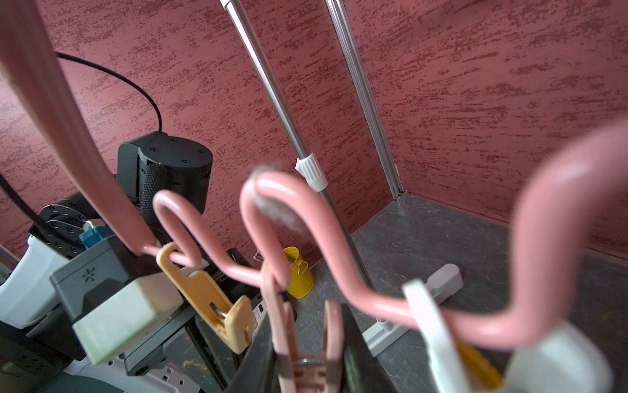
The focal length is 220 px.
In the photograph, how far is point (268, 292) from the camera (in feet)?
0.241

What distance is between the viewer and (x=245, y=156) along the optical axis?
0.665 metres

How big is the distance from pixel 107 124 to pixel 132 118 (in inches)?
2.13

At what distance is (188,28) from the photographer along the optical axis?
54.9 cm

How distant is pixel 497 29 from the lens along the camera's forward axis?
382mm

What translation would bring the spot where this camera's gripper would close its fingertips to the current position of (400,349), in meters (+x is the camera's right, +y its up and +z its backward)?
(0.183, -0.248, -0.351)

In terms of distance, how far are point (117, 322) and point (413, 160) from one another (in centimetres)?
79.9

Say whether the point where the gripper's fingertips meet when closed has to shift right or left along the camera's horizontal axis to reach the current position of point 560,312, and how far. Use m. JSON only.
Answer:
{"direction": "right", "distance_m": 0.066}

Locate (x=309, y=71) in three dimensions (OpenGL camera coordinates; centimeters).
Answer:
(-0.2, 34.8, -68.5)

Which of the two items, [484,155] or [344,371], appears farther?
[484,155]

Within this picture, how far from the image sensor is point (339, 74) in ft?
2.365

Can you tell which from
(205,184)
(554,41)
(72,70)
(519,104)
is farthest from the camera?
(72,70)

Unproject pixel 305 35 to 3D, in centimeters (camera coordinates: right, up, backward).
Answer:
(-1.3, 43.5, -65.8)

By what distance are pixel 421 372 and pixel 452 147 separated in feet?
1.615

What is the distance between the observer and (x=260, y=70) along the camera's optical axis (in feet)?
0.857

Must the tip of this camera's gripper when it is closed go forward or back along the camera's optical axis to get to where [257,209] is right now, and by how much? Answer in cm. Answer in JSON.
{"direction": "back", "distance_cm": 2.6}

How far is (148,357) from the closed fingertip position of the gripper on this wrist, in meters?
0.141

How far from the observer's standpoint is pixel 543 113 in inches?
15.41

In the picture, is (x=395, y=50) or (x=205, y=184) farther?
(x=395, y=50)

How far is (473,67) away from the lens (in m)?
0.446

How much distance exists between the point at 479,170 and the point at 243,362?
67.7cm

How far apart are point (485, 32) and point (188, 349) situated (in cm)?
60.3

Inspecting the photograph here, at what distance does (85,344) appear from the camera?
97 mm

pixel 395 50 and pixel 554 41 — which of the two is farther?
pixel 395 50

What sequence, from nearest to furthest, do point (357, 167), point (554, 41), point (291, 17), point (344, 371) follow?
point (344, 371) < point (554, 41) < point (291, 17) < point (357, 167)

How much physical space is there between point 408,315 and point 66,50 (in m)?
0.766

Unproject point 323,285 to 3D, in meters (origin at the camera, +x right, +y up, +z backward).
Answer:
(0.041, -0.266, -0.674)
